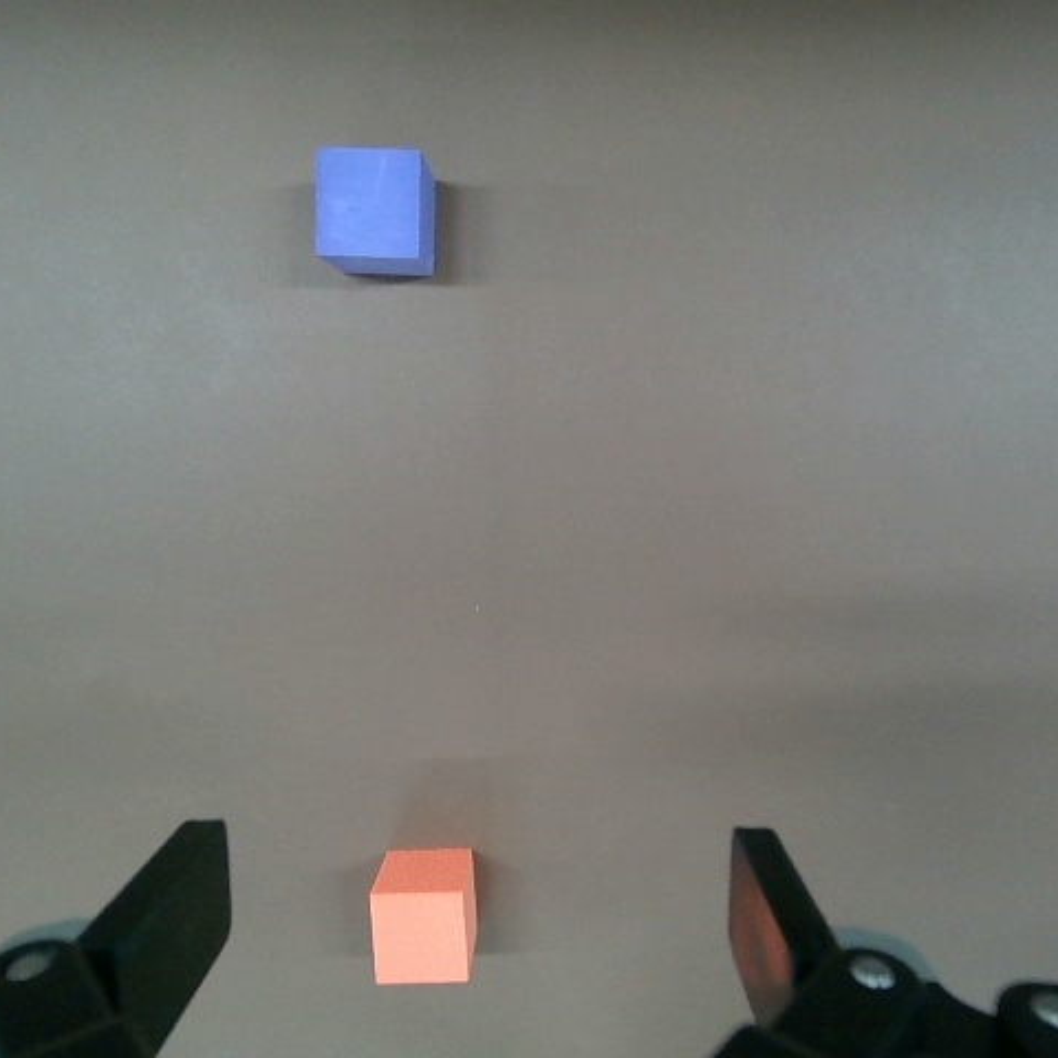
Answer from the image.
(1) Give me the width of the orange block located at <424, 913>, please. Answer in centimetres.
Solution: 6.8 cm.
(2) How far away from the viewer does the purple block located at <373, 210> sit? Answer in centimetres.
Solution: 47.5 cm.
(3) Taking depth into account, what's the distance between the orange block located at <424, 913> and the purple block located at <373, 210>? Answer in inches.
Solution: 16.8 in.
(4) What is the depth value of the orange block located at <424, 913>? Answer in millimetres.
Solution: 540 mm.
